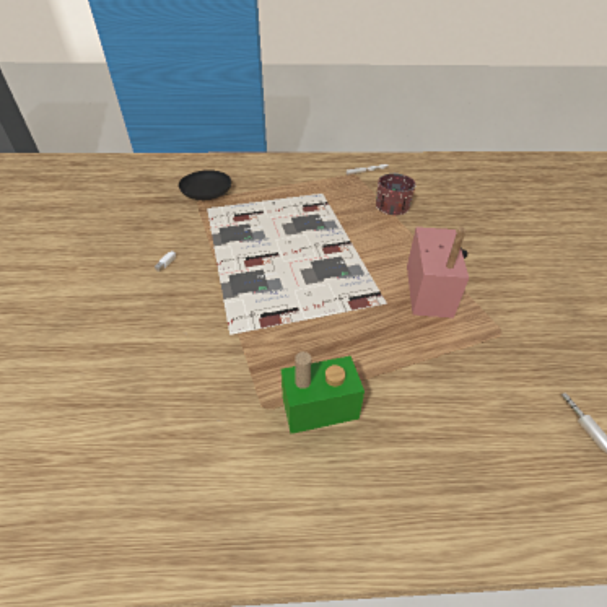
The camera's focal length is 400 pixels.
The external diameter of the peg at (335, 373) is 1.9 cm.
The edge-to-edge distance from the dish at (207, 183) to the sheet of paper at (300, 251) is 1.7 cm.
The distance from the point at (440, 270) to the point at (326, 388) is 20.8 cm.
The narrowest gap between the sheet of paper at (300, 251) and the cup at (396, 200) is 7.9 cm.
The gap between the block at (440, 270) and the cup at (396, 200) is 13.6 cm.
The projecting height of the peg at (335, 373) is 0.8 cm.
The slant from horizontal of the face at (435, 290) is 90°.
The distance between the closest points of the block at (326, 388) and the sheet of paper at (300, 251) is 10.3 cm.
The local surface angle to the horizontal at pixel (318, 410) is 90°.
